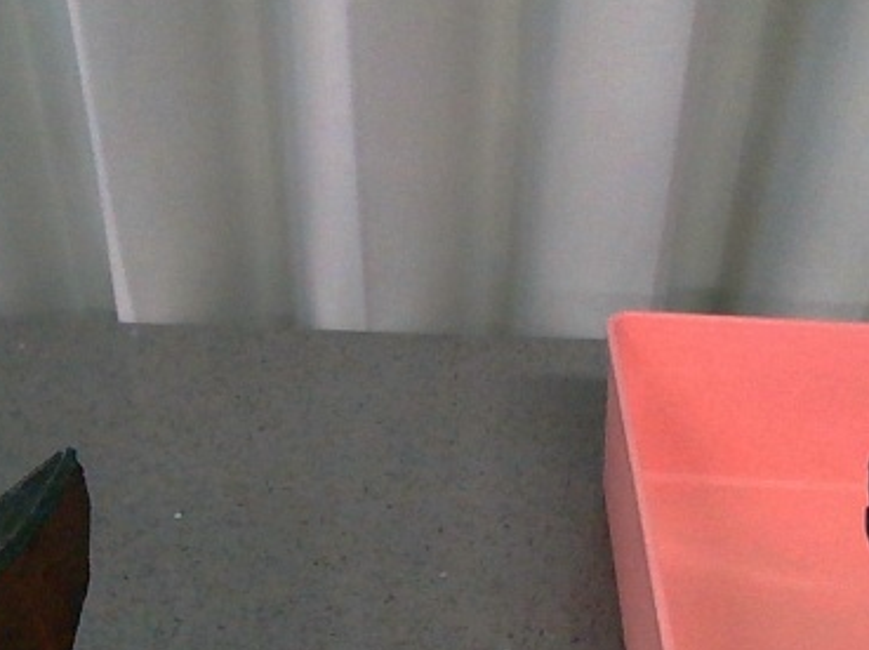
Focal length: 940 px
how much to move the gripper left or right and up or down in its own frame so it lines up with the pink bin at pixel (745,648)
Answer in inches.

right by 6.1 inches, then down by 11.5 inches

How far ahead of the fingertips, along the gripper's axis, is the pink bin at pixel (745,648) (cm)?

approximately 20.1 centimetres

